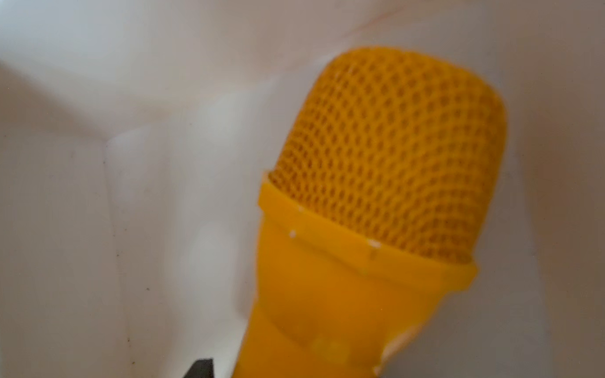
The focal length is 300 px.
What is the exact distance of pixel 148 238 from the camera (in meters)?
0.128

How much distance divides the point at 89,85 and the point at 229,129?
0.151 ft

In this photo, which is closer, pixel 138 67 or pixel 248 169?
pixel 138 67

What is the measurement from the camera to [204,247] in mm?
119

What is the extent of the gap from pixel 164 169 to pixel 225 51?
60mm

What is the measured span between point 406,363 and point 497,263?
0.041 metres

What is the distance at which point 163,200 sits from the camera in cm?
12.5

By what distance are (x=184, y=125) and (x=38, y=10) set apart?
0.198 feet

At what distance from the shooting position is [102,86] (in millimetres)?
90

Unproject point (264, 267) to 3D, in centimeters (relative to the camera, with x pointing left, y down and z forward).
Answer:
(0.9, 1.6, 6.5)

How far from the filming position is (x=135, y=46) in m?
0.079

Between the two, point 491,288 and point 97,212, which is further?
point 97,212

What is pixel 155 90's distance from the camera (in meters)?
0.100

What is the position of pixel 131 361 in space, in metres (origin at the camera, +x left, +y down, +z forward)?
(0.082, 0.077, 0.130)

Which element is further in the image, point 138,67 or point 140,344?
point 140,344

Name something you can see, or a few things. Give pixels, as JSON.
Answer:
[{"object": "orange microphone", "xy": [364, 227]}]

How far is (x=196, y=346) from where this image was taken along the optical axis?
0.120m

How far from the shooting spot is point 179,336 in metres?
0.123
